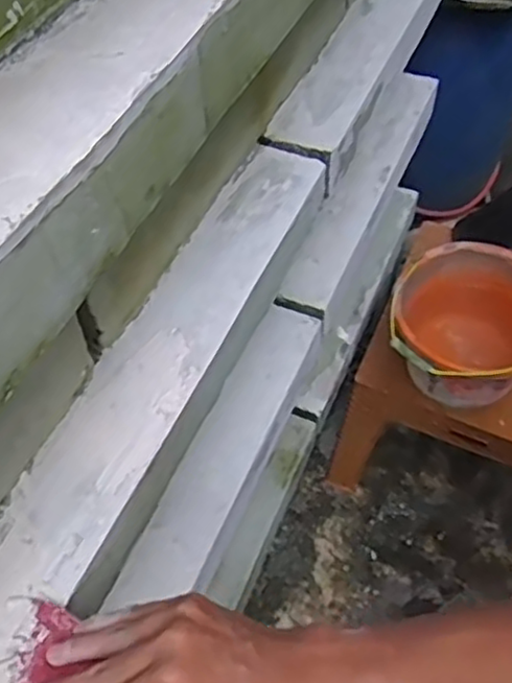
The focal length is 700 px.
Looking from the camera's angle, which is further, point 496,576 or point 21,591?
point 496,576

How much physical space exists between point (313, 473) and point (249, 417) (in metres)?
0.828

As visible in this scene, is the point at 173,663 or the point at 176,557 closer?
the point at 173,663

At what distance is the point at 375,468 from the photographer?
1.677 m

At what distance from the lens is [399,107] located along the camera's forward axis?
47.72 inches

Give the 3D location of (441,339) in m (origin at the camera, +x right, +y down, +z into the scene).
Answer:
(0.345, -0.005, 1.306)

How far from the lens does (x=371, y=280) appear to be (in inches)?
55.03

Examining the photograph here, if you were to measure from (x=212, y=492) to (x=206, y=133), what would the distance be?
470mm

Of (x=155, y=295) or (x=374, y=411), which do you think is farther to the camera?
(x=374, y=411)

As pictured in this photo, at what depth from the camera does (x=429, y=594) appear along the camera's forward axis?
150.5 cm

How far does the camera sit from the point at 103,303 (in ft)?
1.878

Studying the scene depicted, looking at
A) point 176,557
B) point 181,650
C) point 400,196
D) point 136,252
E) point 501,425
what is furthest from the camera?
point 400,196

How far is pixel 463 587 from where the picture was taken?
1503 mm

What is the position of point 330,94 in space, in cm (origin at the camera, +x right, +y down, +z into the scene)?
(8.8, -29.2, 80.3)

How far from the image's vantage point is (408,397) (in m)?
1.287

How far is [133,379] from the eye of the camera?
58.8cm

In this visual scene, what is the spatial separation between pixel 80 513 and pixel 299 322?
0.503 m

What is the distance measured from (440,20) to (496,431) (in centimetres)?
88.8

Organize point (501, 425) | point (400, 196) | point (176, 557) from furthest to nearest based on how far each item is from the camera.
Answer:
point (400, 196) → point (501, 425) → point (176, 557)

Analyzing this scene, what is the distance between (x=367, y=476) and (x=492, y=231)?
631 millimetres

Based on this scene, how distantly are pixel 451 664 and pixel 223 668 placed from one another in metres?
0.138

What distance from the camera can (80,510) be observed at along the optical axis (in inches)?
20.60

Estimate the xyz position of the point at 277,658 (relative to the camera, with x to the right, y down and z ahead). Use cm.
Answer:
(1.2, 18.4, 42.2)
